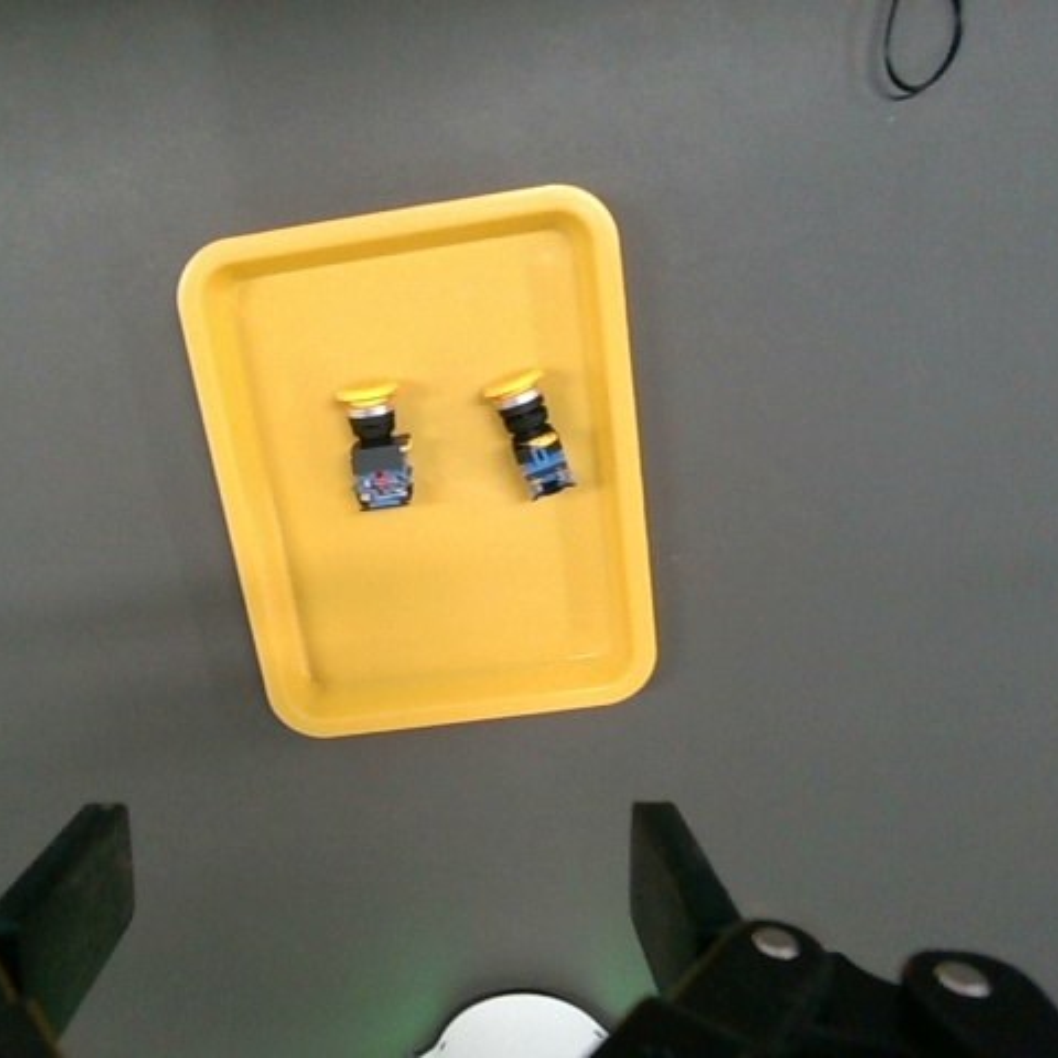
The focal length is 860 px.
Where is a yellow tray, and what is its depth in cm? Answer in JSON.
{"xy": [474, 600], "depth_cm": 58.9}
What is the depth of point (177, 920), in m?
0.685
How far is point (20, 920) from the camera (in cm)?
11.5
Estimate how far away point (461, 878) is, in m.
0.658
